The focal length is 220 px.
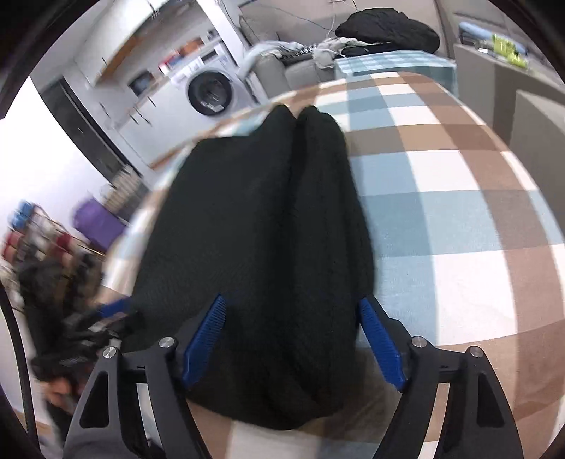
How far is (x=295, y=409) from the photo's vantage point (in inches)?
3.60

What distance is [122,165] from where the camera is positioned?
7.417 ft

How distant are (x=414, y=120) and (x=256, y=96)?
2.00 metres

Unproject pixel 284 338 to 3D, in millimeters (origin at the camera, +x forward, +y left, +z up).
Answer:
(110, 3, -51)

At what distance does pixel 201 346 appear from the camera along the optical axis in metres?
0.08

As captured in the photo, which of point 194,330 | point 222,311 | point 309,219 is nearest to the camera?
point 194,330

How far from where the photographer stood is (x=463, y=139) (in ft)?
0.52

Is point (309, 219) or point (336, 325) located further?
point (309, 219)

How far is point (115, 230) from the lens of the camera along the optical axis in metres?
1.24

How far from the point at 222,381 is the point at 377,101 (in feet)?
1.26

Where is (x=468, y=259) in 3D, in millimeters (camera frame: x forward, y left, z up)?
(110, -121, -10)

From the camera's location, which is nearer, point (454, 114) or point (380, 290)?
point (380, 290)

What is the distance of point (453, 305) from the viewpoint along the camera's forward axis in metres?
0.10

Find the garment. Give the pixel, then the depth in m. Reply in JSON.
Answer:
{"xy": [261, 226], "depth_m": 0.148}

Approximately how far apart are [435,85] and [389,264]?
37.3 centimetres

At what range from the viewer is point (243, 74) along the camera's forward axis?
131.8 cm

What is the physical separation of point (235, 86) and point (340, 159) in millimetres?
2073

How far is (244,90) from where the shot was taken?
5.348ft
